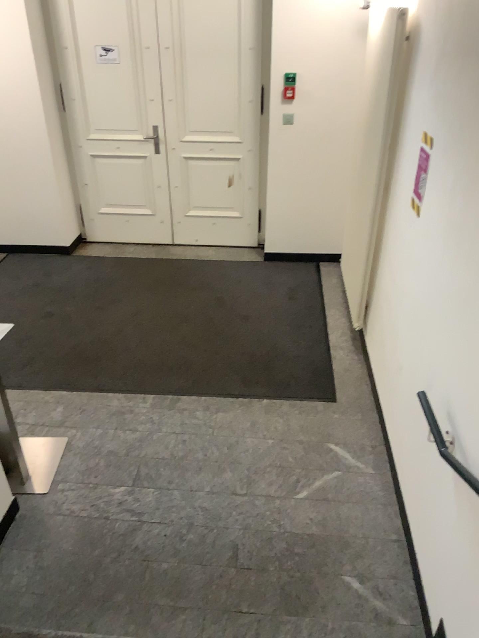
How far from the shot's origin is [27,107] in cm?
455

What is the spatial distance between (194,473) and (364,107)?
278cm

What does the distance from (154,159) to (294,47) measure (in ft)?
5.18

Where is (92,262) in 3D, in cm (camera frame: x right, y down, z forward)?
(-136, -47, 492)

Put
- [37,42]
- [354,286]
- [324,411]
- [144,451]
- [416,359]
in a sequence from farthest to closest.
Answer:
[37,42] → [354,286] → [324,411] → [144,451] → [416,359]

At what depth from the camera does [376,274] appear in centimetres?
346

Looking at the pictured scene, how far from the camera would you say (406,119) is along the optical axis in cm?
284

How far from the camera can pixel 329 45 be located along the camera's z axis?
4082 millimetres

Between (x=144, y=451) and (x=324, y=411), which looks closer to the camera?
(x=144, y=451)

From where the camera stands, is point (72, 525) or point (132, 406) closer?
point (72, 525)

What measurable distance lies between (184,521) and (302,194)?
3076 mm

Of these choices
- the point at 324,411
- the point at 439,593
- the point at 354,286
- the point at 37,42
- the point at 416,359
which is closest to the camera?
the point at 439,593

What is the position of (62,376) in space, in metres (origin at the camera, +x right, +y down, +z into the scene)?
(-1.17, 0.43, 3.52)

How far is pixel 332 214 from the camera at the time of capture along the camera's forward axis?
483 centimetres

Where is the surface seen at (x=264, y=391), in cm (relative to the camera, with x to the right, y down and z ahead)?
(17, 51, 340)

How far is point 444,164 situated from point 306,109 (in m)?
2.42

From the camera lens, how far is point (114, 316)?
417cm

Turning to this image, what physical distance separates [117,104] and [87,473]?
10.9 feet

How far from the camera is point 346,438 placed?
10.0 ft

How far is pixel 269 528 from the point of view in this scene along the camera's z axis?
255cm

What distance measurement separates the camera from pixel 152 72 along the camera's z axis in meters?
4.54

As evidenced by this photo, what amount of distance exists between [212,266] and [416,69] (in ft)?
8.54

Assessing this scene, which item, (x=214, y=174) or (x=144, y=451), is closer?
(x=144, y=451)
